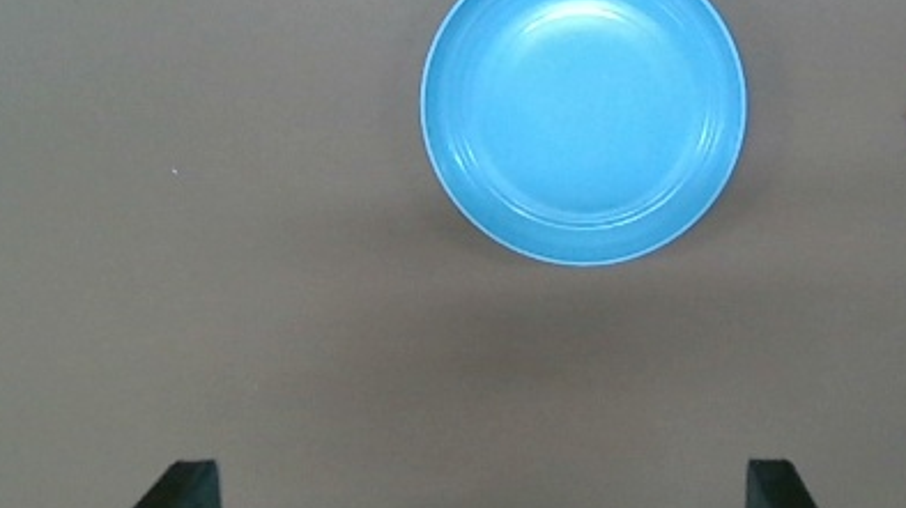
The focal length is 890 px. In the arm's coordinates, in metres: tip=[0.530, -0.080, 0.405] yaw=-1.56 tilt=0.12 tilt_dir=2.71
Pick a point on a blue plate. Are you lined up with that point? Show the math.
Blue plate: pixel (582, 106)
Spot straight below the gripper: (559, 117)
Offset right in the picture ≈ 0.015 m
Offset up in the picture ≈ 0.006 m
Picture right, in the arm's axes = (cos(yaw), sin(yaw)) = (cos(-1.56), sin(-1.56)) = (0.011, -1.000)
Picture up, in the arm's axes = (-sin(yaw), cos(yaw)) = (1.000, 0.011)
Move = offset right * picture right + offset up * picture up = 0.015 * (0.011, -1.000) + 0.006 * (1.000, 0.011) = (0.006, -0.015) m
Target = tip + move = (0.530, -0.080) + (0.006, -0.015) = (0.536, -0.095) m
Distance to move = sqrt(0.006^2 + (-0.015)^2) = 0.016 m
Lined up (within 0.02 m)? 0.016 < 0.02, so yes
